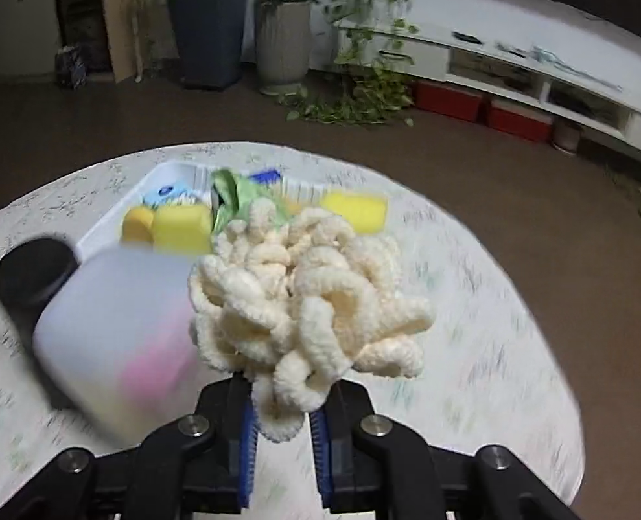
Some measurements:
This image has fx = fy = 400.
the spot at pixel (115,406) camera distance (cm) ... 16
the spot at pixel (520,113) distance from viewpoint (cm) ... 169
the spot at pixel (428,338)-to-spot at pixel (161,45) depth gap (cm) ... 173
